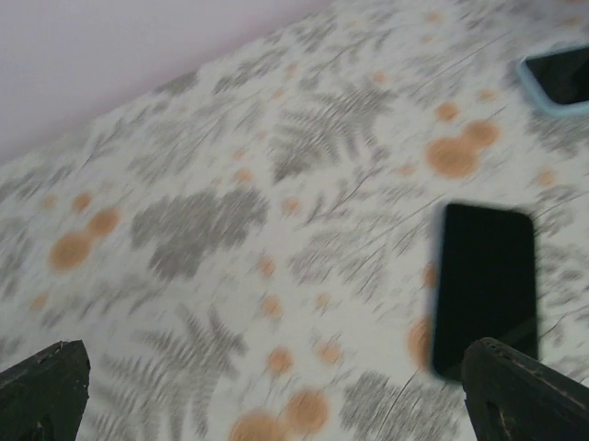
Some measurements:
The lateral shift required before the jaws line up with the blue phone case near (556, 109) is 26.0 cm to the right.
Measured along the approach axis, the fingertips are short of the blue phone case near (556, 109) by 30.2 cm.
